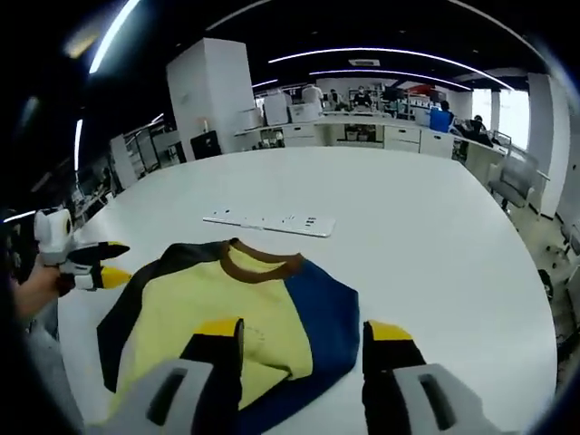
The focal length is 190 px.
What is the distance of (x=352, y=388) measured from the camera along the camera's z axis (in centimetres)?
12.9

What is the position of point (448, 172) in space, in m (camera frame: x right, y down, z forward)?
(0.509, -0.207, 0.484)

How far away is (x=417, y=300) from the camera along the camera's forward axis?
0.622 feet

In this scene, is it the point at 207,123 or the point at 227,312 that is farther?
the point at 207,123

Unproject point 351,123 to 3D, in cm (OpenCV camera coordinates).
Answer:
(57.6, -120.7, 181.0)

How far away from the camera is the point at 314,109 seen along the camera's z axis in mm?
1901

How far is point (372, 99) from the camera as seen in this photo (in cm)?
428.9

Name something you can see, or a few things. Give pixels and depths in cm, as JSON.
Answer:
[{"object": "brown collar", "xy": [246, 275], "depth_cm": 25.3}]

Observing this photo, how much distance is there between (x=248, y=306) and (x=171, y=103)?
358.2 centimetres

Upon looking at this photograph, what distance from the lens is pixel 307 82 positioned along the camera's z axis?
16.637 ft

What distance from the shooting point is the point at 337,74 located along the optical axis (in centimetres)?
468.2

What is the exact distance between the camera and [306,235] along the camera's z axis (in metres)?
0.319

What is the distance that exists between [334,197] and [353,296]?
10.25 inches

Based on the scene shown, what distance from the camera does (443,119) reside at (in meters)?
1.371

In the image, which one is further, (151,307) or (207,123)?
(207,123)

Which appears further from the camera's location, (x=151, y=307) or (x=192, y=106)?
(x=192, y=106)

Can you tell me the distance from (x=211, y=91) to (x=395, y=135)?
239.7 cm

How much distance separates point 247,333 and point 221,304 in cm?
6.1
